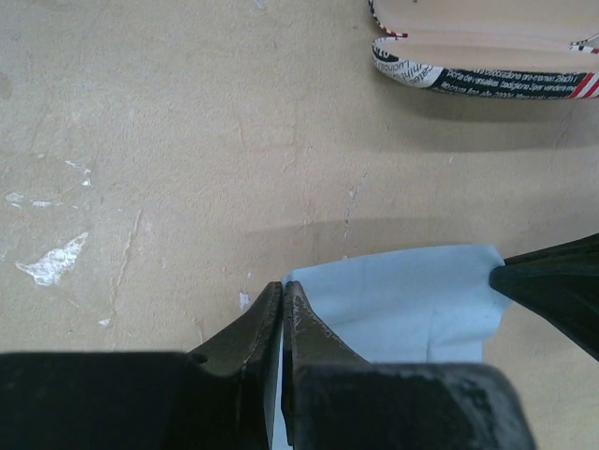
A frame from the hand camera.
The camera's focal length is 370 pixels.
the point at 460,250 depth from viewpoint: 191mm
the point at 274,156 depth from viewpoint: 186mm
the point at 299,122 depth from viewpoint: 189mm
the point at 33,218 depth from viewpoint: 161mm
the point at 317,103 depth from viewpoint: 191mm
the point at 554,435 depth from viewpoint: 222mm
